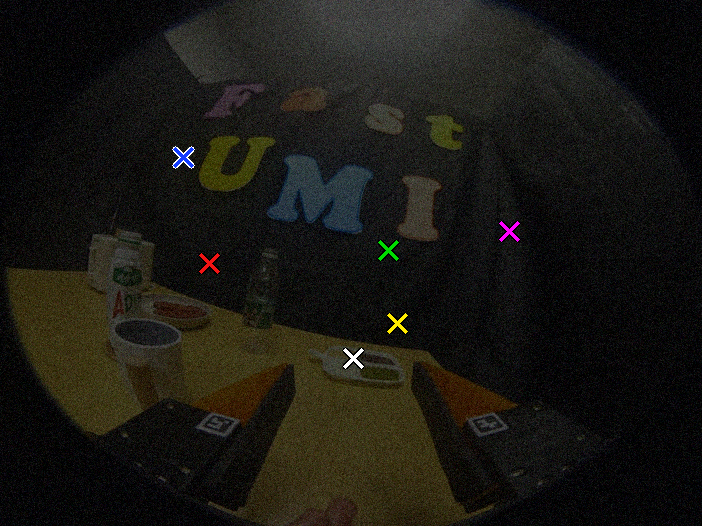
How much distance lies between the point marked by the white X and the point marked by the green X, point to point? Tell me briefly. Somewhere around 50.8 cm.
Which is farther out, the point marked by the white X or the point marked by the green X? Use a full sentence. My answer is the point marked by the green X.
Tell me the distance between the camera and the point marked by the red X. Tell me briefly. About 79.0 cm.
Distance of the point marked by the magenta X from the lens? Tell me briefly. It's 69.9 cm away.
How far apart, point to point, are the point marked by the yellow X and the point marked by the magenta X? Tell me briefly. Somewhere around 55.4 cm.
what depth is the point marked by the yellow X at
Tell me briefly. 82.4 cm or so.
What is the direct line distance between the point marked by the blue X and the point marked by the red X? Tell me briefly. 61.3 cm
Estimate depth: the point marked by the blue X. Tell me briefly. It's 79.5 cm away.
